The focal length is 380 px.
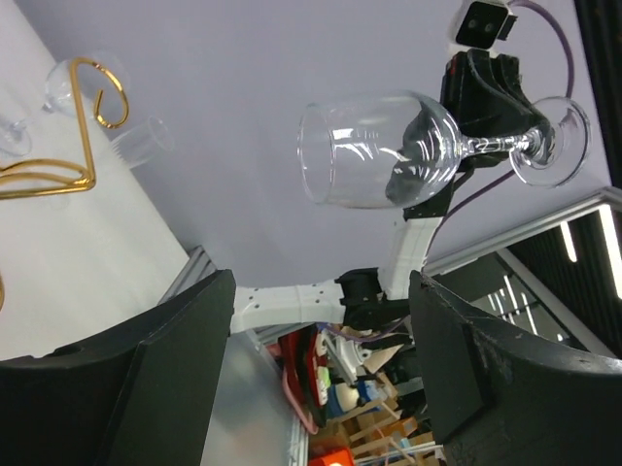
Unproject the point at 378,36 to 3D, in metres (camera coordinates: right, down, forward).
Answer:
(0.123, -0.387, 0.741)

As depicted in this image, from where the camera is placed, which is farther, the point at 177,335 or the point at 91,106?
the point at 91,106

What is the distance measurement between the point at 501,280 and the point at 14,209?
43.01 inches

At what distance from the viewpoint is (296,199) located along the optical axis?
0.888 meters

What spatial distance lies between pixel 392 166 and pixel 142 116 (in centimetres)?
75.5

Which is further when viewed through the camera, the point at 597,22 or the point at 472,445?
the point at 597,22

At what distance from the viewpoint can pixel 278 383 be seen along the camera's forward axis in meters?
1.008

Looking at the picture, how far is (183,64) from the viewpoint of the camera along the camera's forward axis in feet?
2.547

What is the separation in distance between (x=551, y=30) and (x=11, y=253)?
3.190 feet

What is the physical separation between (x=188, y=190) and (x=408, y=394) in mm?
4279

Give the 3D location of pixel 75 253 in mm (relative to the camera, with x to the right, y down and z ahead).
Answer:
(-365, 31, 571)

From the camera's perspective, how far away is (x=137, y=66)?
30.74 inches

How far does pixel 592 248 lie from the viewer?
347.4cm

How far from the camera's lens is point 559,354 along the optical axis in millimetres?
70

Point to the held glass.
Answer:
(379, 150)

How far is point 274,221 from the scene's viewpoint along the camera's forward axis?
913 mm

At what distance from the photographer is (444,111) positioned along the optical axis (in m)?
0.242

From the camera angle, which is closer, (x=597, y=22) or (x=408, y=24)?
(x=408, y=24)
